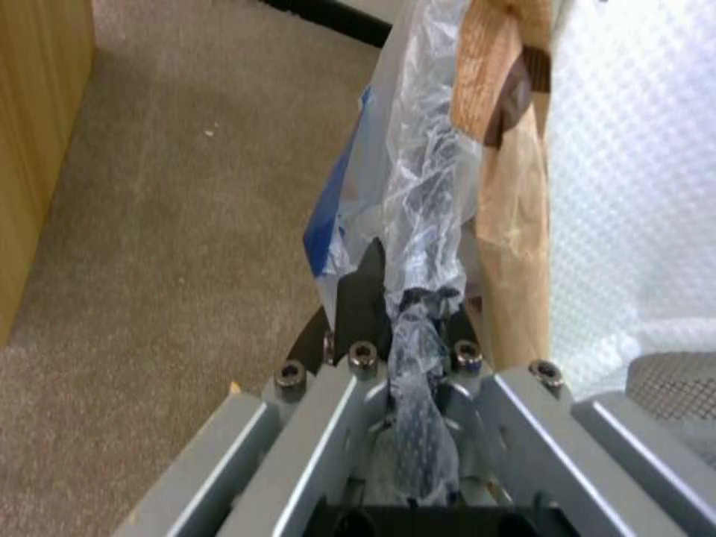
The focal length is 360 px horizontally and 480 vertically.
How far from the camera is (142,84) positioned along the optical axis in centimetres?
56.2

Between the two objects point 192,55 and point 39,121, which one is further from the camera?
point 192,55

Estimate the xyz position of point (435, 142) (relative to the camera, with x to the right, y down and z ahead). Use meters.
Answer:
(0.026, -0.032, 0.122)

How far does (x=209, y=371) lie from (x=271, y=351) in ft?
0.241

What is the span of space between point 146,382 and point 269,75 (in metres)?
0.493

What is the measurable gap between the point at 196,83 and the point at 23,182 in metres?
0.319

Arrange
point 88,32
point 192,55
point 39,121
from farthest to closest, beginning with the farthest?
point 192,55, point 88,32, point 39,121

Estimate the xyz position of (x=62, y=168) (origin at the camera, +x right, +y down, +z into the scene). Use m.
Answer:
(-0.365, -0.095, 0.446)

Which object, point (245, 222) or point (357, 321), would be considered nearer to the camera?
point (357, 321)

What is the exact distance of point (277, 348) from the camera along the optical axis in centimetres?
45.4

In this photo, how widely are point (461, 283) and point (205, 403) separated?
35.2 centimetres

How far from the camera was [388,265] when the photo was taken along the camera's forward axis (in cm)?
12.4

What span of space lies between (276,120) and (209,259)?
0.870 feet

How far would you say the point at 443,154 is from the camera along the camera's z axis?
0.396ft

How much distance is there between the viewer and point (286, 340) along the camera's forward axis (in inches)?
18.27

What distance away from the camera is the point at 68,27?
1.447 feet

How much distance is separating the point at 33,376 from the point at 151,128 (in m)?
0.299

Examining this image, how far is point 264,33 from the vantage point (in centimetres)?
75.9

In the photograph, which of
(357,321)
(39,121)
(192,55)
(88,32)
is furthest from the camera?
(192,55)

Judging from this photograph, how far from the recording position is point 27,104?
34.4 cm

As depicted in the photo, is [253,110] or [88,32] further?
[253,110]

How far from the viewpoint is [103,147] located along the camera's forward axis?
1.588 feet

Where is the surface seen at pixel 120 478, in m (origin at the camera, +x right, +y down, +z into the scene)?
(-0.219, 0.144, 0.334)
